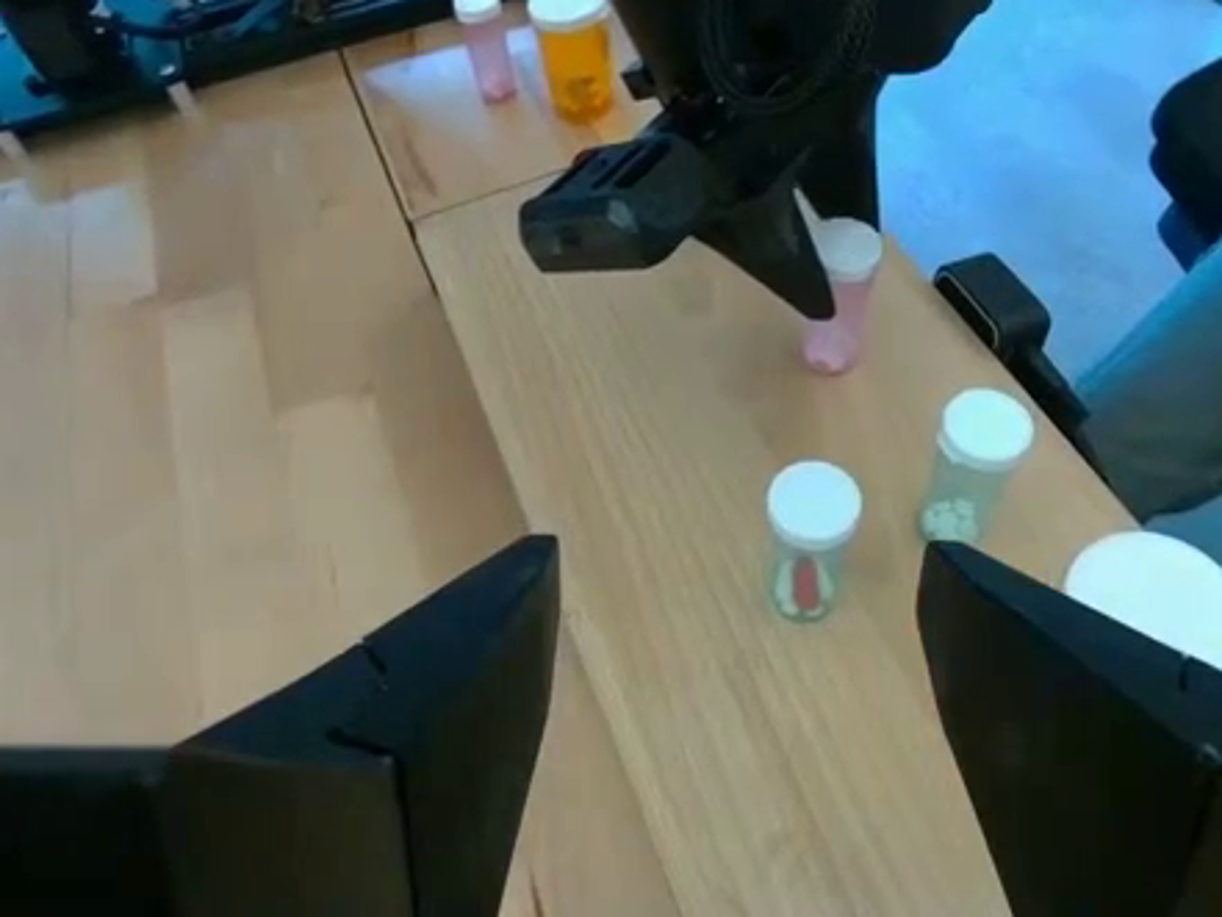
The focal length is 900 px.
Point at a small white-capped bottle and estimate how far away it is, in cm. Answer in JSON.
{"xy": [982, 433], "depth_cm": 26.8}
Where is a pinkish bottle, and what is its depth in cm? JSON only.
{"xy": [477, 4], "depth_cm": 52.9}
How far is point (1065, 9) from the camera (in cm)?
203.3
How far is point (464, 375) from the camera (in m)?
0.44
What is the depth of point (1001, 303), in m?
0.37
